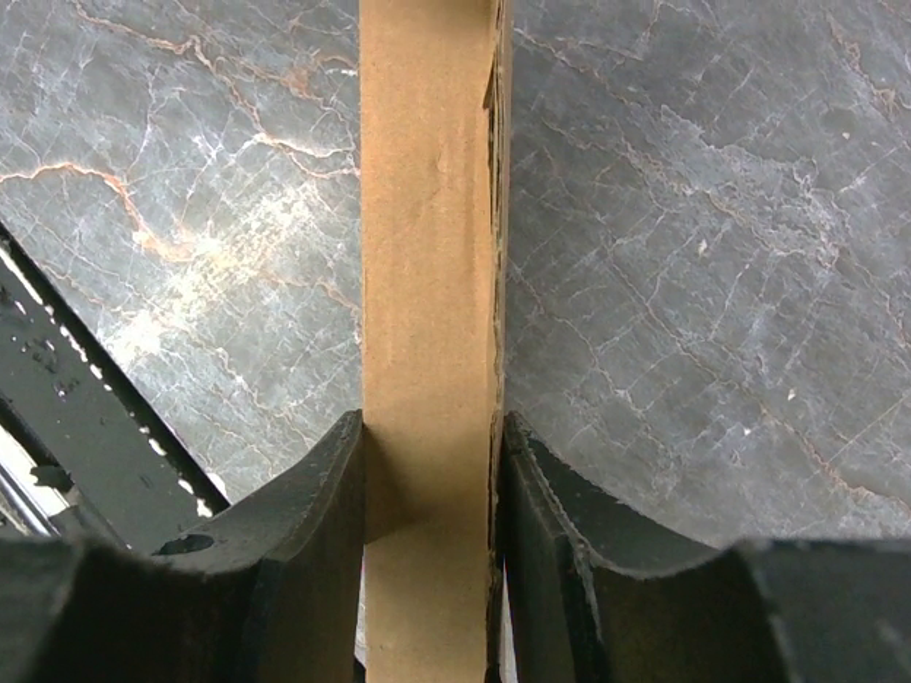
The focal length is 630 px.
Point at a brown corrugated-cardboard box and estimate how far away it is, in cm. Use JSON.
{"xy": [432, 43], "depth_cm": 12.9}
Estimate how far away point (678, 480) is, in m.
0.268
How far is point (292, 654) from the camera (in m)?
0.067
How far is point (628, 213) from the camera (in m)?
0.261
